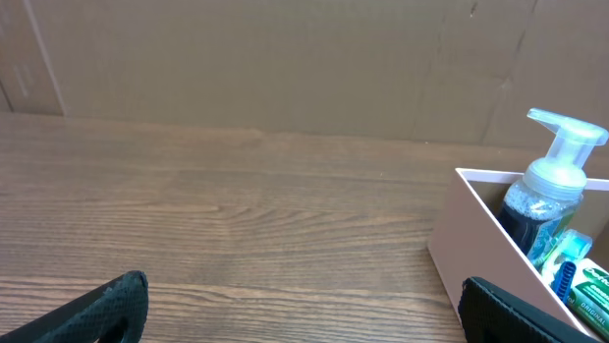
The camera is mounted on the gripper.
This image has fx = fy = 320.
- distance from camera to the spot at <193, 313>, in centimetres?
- 26.6 centimetres
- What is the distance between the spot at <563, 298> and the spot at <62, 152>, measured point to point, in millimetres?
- 646 millimetres
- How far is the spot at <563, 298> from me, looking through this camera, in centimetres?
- 27.5 centimetres
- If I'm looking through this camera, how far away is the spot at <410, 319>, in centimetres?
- 27.7 centimetres
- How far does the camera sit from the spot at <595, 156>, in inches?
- 24.4 inches
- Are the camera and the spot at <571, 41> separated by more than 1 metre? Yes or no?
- No
